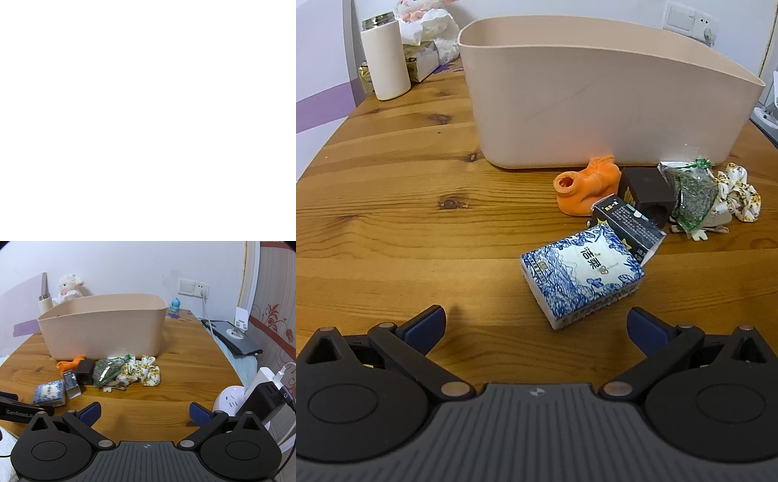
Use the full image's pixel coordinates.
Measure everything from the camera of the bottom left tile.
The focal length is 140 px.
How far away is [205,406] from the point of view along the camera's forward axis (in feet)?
0.70

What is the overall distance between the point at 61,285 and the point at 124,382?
647mm

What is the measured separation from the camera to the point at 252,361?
0.49 metres

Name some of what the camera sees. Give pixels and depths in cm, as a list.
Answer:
- wooden worktop [185, 374]: 27.7 cm
- beige bin [103, 333]: 24.3 cm

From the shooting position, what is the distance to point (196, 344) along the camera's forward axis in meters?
0.38

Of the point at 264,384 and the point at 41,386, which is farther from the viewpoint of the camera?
the point at 41,386

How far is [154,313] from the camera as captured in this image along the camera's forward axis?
0.744 feet

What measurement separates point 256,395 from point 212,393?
121 mm

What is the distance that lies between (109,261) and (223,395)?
0.75 m

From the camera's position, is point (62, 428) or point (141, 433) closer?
point (62, 428)

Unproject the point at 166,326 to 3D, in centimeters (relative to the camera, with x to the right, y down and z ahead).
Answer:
(7.0, -16.0, 47.0)

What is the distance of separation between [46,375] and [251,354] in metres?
0.75

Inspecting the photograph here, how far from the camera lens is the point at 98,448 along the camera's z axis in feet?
0.18

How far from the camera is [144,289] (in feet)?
2.07

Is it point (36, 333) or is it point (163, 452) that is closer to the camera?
point (163, 452)

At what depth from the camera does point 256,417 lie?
0.07 metres

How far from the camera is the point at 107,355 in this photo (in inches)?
11.05

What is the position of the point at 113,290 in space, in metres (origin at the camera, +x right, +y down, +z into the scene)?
(-0.175, -0.430, 0.629)
